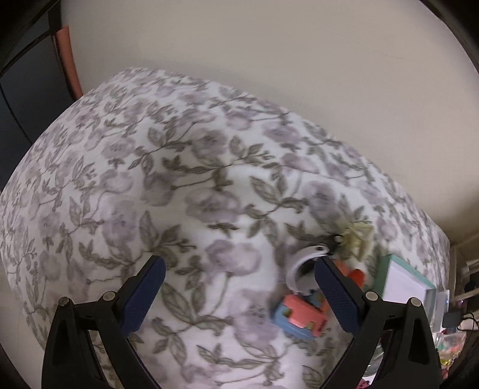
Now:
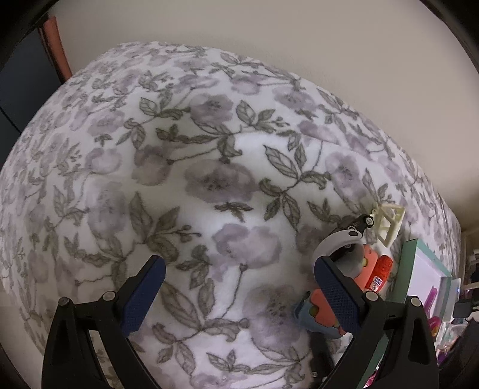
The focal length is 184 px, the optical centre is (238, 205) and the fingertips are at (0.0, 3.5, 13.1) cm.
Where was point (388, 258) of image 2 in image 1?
[360, 272]
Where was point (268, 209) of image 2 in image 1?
[251, 229]
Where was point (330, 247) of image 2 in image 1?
[300, 261]
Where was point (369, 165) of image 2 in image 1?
[346, 190]
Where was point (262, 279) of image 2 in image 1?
[244, 285]
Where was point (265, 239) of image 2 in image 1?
[248, 253]
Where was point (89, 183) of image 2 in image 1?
[104, 200]
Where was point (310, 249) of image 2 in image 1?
[285, 262]
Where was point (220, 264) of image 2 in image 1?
[210, 271]
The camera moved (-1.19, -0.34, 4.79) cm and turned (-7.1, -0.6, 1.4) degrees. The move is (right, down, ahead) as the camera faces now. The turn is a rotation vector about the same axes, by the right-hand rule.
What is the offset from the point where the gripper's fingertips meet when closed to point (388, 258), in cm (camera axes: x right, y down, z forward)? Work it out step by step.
Same point in image 1: (360, 272)
Lens distortion: too large to triangulate
Depth by eye ≈ 16.8 cm
Right of the camera ≈ 18.9 cm
Down from the camera ≈ 6.7 cm
Offset = (right, down, depth) - fingertips = (18.9, 6.7, 16.8) - (0.0, 3.5, 13.1) = (18.9, 3.2, 3.7) cm
Is that point where the fingertips would close? no
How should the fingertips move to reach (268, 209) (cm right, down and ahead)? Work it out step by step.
Same point in image 1: (251, 229)
Lens distortion: small
Without the rotation = (251, 229) rotated by (7.1, 0.6, -1.4) degrees = (253, 206)
Disparity in x = 253 - 268 = -15 px
Pixels from centre = 253 - 238 = 15 px
Depth = (focal length × move right - pixels from centre × move ahead) / disparity = (184 × (-1.19) - 15 × 4.79) / (-15) = (-218.96 - 71.85) / (-15) = -290.81 / (-15) = 19.4 cm
Right of the camera = (x - centre x) × depth / focal length = (268 - 238) × 19.4 / 184 = 3.2 cm
Down from the camera = (y - centre y) × depth / focal length = (209 - 205) × 19.4 / 184 = 0.4 cm
Offset = (right, down, depth) - fingertips = (3.2, 0.4, 19.4) - (0.0, 3.5, 13.1) = (3.2, -3.1, 6.3) cm
Is that point where the fingertips would close? no
